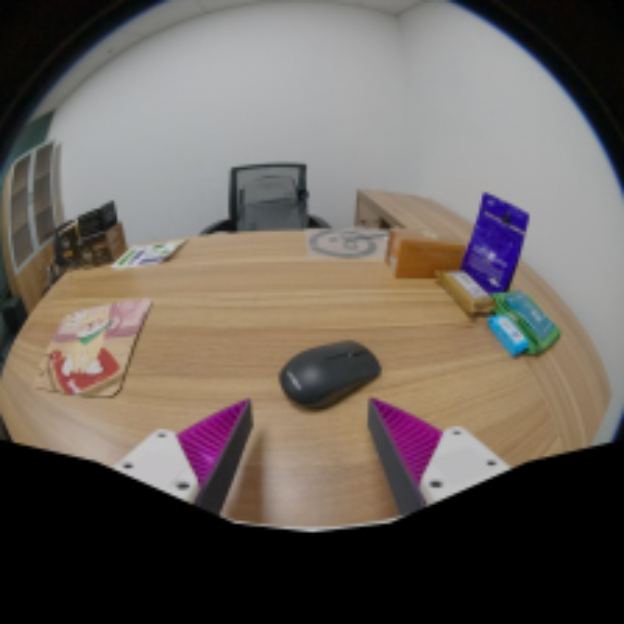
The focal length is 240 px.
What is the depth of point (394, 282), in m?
0.42
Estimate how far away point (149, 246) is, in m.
0.56
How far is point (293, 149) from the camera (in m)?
1.36
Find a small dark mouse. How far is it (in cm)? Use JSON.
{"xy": [316, 377], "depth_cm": 21.7}
